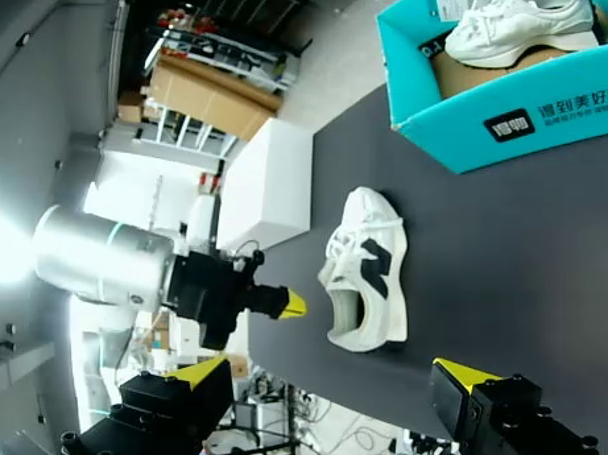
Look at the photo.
If the shoe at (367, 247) were stacked directly on top of the teal shoebox, which way would the shoe have to shift sideways in the image: right or left?
A. left
B. right

B. right

In a depth map coloured red for near and blue for far, would the shoe be redder than the teal shoebox?
A. no
B. yes

A. no

If the photo is rotated 90 degrees clockwise, which ends up farther right: the teal shoebox or the shoe?
A. the teal shoebox
B. the shoe

A. the teal shoebox

Which object has less sideways clearance from the picture's left border, the teal shoebox or the shoe?
A. the teal shoebox
B. the shoe

B. the shoe

Would a camera move just long enough to touch the shoe be too short to touch the teal shoebox?
A. yes
B. no

B. no

With y measured upward from the image's bottom edge, is the y of the shoe less than the y of the teal shoebox?
A. no
B. yes

B. yes

